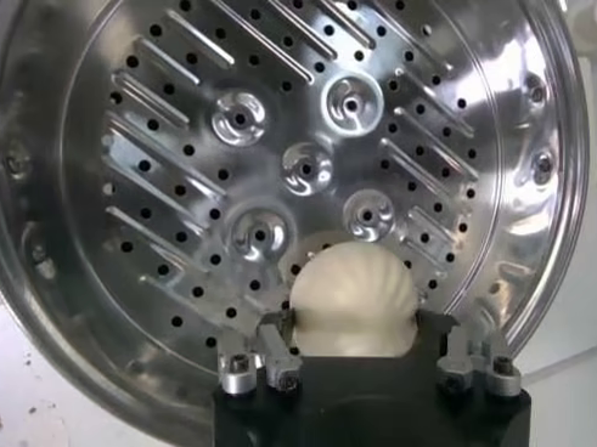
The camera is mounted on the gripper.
Prompt: Need depth of the surface at 240,74 from the camera. In millimetres, please. Leave out the unit.
Response: 249

Prompt: Need depth of the surface at 351,105 from the camera. In millimetres, please. Leave out the unit.
Response: 260

Prompt: Need depth of the surface at 466,107 from the camera. In millimetres, please. Leave out the unit.
Response: 269

Prompt: Need depth of the surface at 50,96 from the camera. In millimetres, please. Leave out the unit.
Response: 219

Prompt: Need depth of the surface at 553,252 from the camera. In millimetres, please. Leave out the unit.
Response: 217

Prompt: Need depth of the surface at 501,256 from the camera. In millimetres, please. Leave out the unit.
Response: 257

Prompt: Camera distance of the surface at 203,122? In millimetres, please. Leave out the unit.
Response: 249

